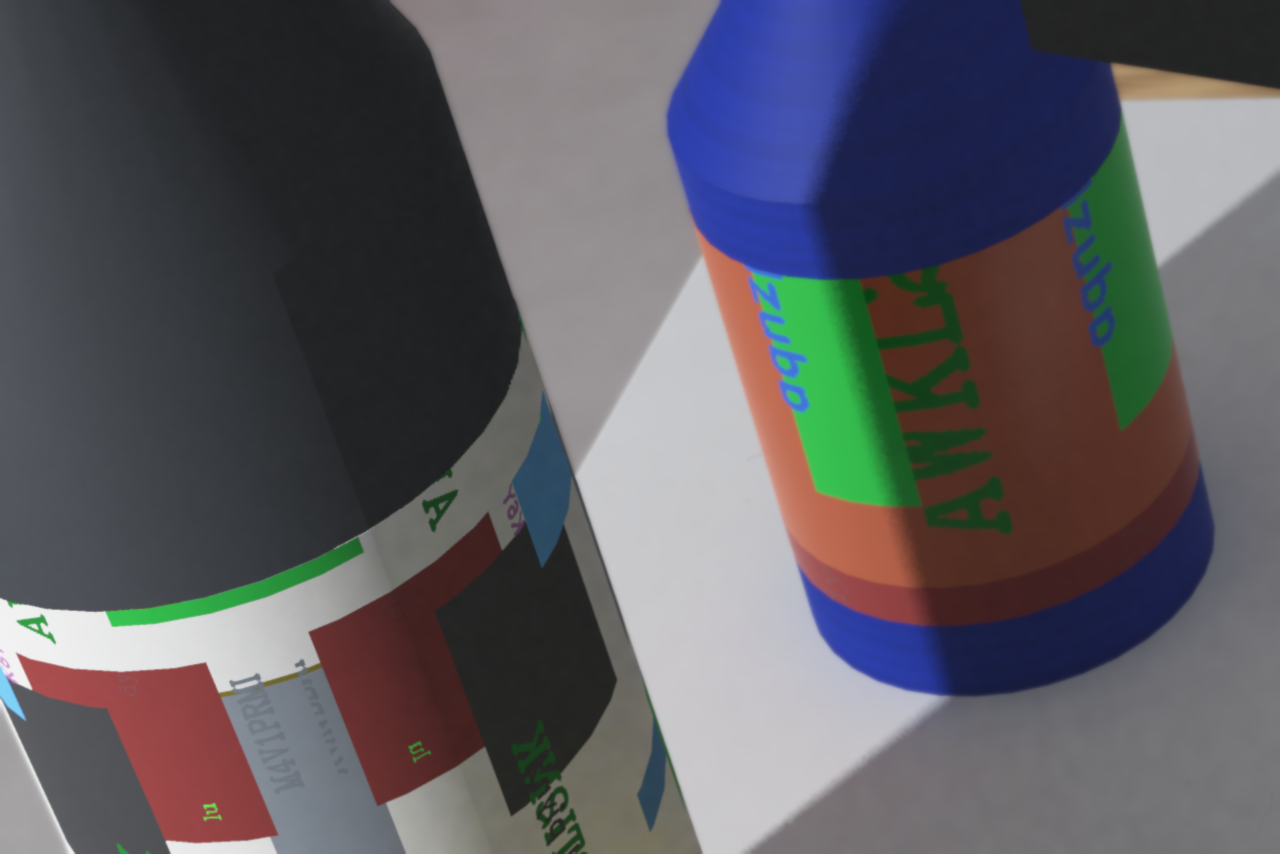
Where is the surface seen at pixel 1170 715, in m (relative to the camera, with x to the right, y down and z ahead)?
(0.082, 0.045, 0.620)

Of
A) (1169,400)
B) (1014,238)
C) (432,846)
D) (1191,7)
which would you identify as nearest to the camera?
(432,846)

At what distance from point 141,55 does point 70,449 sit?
4.5 cm

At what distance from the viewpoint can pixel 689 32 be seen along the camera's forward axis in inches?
87.45

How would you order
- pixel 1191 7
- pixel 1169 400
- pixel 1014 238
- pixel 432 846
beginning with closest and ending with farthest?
pixel 432 846 → pixel 1191 7 → pixel 1014 238 → pixel 1169 400

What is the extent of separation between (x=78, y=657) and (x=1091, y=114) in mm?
201

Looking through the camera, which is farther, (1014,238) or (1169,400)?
(1169,400)

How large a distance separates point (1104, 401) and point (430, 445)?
184 millimetres

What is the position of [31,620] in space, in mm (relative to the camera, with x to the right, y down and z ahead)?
(-70, 22, 458)

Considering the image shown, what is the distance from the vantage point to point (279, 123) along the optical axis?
43.2cm

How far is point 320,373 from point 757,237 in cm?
16.4

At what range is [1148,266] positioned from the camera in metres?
0.616

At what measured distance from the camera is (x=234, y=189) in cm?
42.9

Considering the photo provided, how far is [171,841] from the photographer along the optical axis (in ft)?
1.555

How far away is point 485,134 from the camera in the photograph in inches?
86.20

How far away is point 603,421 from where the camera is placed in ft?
6.364

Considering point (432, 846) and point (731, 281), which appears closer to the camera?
point (432, 846)

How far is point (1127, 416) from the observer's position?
0.616m

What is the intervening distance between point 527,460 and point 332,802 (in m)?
0.046

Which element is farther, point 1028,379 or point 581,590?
point 1028,379

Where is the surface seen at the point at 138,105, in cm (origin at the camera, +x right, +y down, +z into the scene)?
(-5.3, -3.4, 42.5)

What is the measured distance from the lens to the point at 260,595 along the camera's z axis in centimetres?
45.0

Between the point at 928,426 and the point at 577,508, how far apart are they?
127 mm
